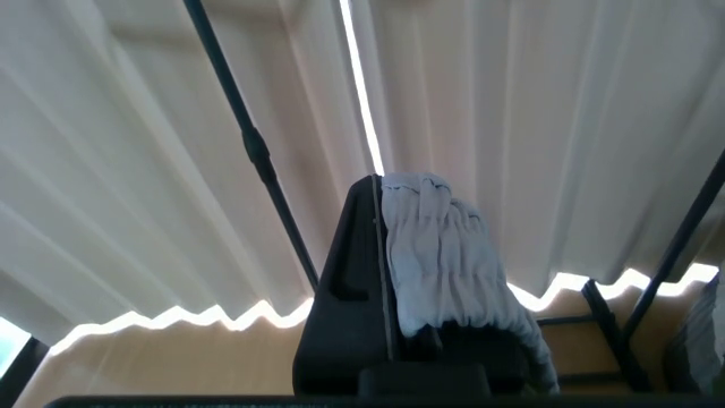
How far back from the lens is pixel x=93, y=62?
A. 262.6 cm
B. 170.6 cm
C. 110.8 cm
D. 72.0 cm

D

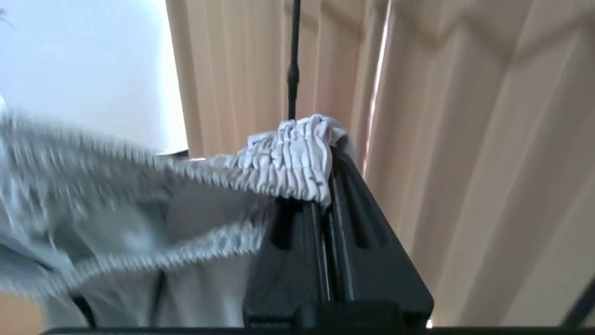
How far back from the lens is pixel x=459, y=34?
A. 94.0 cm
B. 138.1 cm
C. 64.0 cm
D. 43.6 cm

C

